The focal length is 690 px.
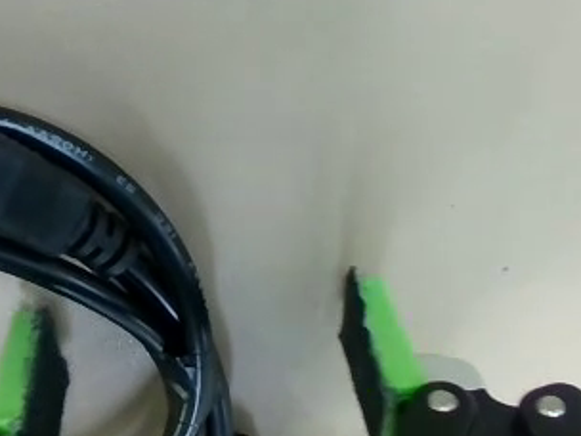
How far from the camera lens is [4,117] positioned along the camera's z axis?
123 millimetres

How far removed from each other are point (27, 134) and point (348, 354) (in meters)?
0.081

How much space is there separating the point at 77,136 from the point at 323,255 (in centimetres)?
6.1

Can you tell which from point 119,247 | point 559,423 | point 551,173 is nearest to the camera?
point 559,423

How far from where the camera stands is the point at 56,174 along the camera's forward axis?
11.6 cm

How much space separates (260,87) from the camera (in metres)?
0.134

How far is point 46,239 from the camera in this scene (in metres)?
0.118

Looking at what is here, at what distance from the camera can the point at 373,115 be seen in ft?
0.465

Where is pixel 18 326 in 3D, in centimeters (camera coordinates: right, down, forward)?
(-5.6, 2.3, 13.6)

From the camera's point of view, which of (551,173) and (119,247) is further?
(551,173)

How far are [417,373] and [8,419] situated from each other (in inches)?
2.76

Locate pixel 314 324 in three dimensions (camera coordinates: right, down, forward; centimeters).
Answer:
(0.6, 2.6, 16.6)

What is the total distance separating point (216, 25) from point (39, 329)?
7.2cm

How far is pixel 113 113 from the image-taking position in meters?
0.132

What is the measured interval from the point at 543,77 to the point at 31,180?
0.354 feet

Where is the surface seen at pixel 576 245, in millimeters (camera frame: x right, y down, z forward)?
(74, 8, 169)

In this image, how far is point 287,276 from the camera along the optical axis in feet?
0.518

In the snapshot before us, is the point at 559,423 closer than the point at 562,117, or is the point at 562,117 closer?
the point at 559,423

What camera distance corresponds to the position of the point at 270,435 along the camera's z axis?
18.4 centimetres

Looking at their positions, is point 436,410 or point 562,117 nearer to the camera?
point 436,410

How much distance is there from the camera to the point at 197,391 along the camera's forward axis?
5.92 inches

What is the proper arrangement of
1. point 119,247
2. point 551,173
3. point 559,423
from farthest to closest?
point 551,173 → point 119,247 → point 559,423

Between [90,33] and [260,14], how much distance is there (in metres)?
0.033
